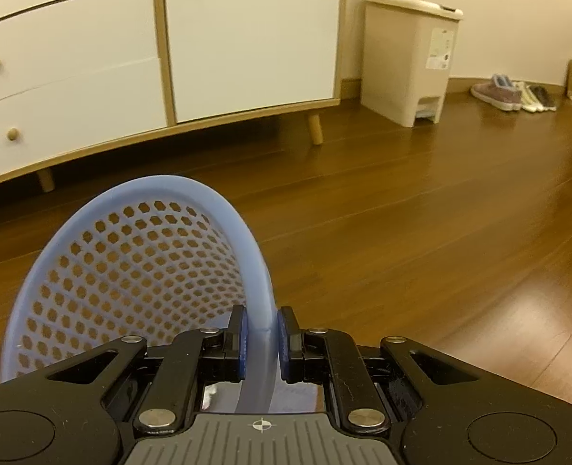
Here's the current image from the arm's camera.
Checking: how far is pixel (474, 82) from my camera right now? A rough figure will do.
48 inches
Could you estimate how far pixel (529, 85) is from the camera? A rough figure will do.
48 inches
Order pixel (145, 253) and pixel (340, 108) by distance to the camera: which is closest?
pixel (145, 253)
